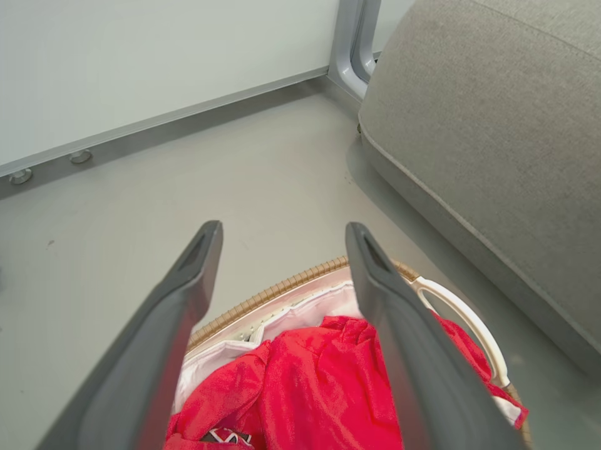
Check whether pixel (402, 292) lies at a greater depth than pixel (96, 172). -> nope
dist pixel (471, 180) to pixel (34, 374)? Roughly is fine. -> approximately 625 mm
Camera-wise, pixel (116, 252) or pixel (471, 180), which is closer? -> pixel (471, 180)
Need to know the nearer one: pixel (34, 374) or pixel (365, 259). -> pixel (365, 259)
Please give distance of pixel (402, 292) from pixel (116, 252). Roughly is fine. -> approximately 512 mm
